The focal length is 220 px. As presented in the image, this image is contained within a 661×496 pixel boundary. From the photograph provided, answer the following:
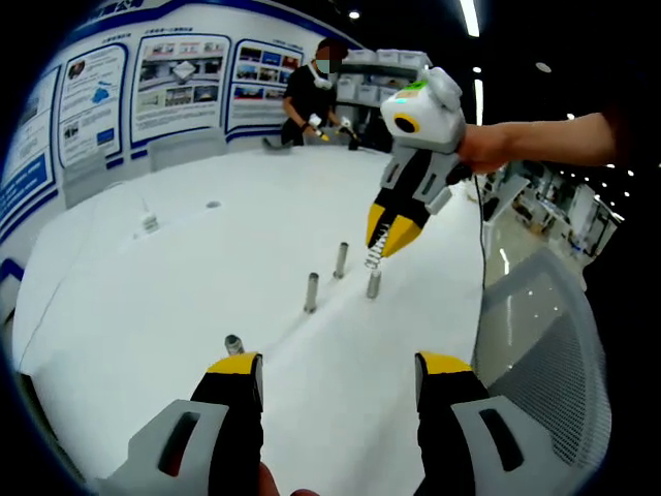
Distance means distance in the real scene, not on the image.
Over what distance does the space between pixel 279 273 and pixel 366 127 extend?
2.488 metres

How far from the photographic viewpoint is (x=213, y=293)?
0.263 m

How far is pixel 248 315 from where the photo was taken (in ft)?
0.816

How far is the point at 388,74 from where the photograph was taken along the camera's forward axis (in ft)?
6.705

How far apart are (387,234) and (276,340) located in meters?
0.172

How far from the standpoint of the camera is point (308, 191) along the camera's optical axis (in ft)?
2.034

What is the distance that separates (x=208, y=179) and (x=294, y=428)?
738 millimetres

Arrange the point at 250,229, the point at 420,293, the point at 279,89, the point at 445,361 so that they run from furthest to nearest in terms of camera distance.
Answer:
the point at 279,89 > the point at 250,229 > the point at 420,293 > the point at 445,361

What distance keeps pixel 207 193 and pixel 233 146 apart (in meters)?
1.946

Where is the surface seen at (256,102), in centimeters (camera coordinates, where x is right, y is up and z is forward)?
(-87.0, 167.3, 190.3)

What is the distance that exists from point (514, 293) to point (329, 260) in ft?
1.123

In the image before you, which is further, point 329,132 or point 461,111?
point 329,132

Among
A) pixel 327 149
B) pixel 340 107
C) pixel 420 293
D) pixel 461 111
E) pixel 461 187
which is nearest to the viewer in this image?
pixel 461 111

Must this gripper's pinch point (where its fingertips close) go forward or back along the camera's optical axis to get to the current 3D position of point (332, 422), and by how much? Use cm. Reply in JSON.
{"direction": "forward", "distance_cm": 4.6}

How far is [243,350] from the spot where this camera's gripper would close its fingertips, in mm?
107

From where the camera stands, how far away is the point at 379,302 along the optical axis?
304mm

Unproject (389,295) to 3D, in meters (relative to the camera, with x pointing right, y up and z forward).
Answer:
(0.083, -0.063, 0.319)

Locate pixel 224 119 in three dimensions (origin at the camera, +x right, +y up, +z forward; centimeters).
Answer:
(-113.3, 137.5, 173.3)

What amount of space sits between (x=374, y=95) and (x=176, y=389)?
293.8 centimetres

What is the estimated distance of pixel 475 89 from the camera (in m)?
3.536

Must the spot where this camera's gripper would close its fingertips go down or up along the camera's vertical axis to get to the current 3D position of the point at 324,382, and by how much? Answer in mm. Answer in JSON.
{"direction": "down", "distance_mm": 74}

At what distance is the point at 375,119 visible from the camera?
7.120ft

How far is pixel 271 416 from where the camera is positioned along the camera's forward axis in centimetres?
15.6

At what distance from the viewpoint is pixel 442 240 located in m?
0.507

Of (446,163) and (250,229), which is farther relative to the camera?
(250,229)

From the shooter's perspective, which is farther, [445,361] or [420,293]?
[420,293]

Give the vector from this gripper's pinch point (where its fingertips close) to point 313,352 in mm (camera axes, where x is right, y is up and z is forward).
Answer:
(-27, -52, 109)
